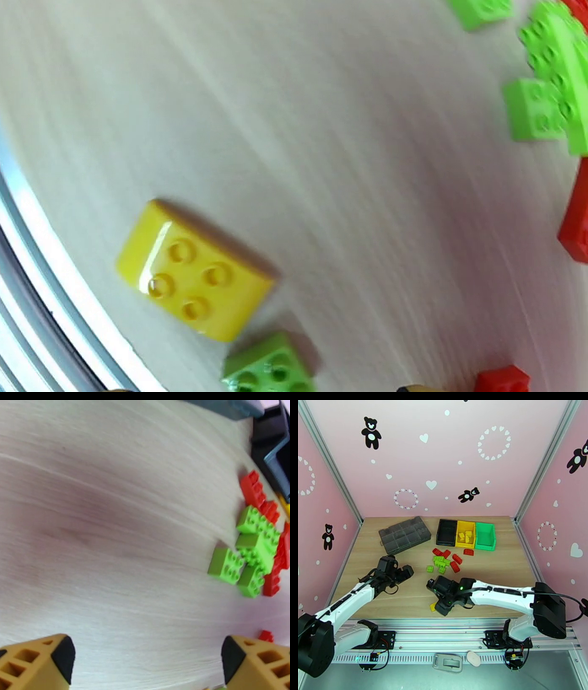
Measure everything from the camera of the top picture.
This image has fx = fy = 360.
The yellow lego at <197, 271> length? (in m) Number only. 0.059
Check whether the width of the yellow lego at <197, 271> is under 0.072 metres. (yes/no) yes
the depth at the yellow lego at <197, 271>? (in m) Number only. 0.132
